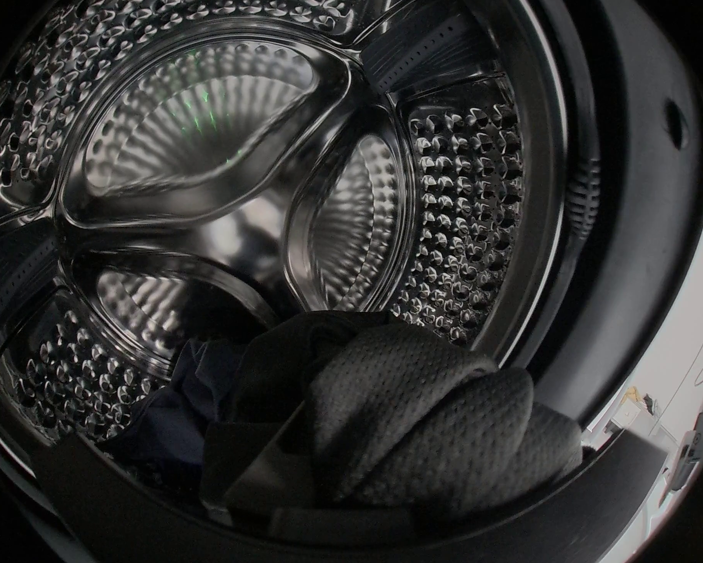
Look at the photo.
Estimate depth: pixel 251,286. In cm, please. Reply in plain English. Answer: Its depth is about 21.5 centimetres.
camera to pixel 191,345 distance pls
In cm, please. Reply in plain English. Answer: Somewhere near 16.2 centimetres.
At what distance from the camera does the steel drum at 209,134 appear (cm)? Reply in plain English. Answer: Estimated at 13.9 centimetres.
